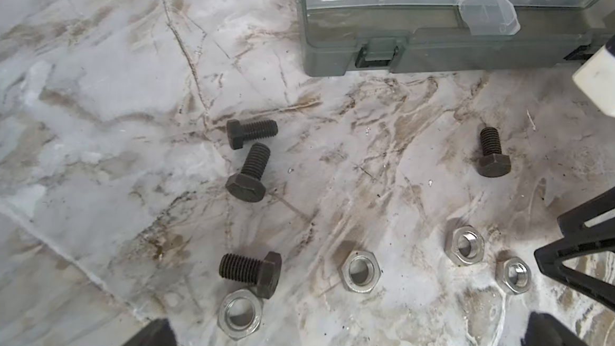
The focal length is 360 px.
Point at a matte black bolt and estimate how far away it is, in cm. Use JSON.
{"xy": [244, 269], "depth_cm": 20.8}
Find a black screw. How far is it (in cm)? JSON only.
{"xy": [240, 132], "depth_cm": 23.0}
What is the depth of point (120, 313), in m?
0.201
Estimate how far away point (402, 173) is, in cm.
26.2
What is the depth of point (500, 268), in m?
0.250
